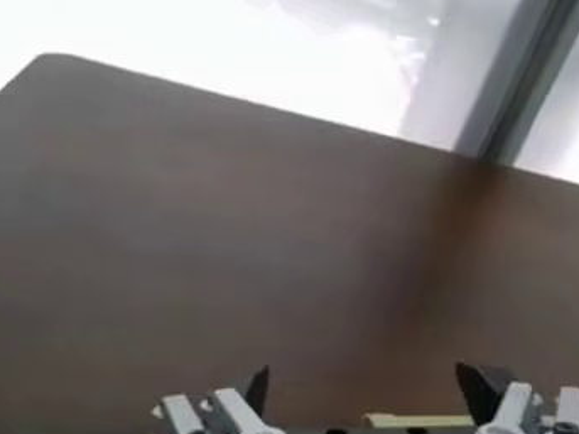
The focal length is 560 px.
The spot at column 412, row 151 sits 56 cm from the camera.
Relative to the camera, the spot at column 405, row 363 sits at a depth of 31 cm.
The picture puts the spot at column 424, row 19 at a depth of 69 cm.
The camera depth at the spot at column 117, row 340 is 28 cm.
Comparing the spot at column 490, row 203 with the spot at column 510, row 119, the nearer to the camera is the spot at column 490, row 203.
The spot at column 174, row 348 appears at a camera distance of 28 cm.
